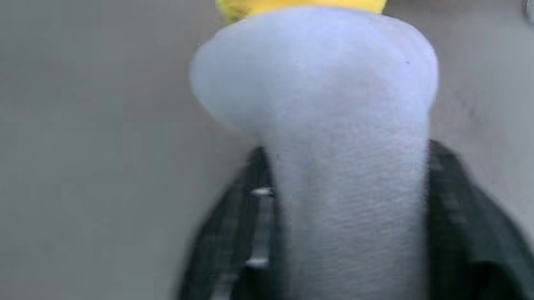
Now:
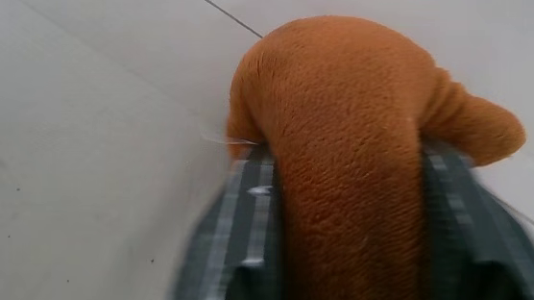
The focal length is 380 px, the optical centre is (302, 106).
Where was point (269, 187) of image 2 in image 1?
on the gripper
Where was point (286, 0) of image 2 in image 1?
out of view
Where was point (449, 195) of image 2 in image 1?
on the gripper
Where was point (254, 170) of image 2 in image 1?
on the gripper
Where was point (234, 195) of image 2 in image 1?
on the gripper
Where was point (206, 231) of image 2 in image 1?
on the gripper
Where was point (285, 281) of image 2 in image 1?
on the gripper
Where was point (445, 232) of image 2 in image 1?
on the gripper
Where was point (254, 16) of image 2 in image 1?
out of view
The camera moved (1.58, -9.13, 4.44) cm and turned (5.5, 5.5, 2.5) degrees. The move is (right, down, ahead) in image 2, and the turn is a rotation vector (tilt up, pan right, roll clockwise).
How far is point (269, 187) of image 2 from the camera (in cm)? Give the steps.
Match in image 1: it moves with the camera, so can't triangulate
Depth by eye: about 6.9 cm
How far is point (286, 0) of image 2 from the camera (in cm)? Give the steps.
Match in image 1: out of view, so can't triangulate
Depth by eye: about 14.4 cm
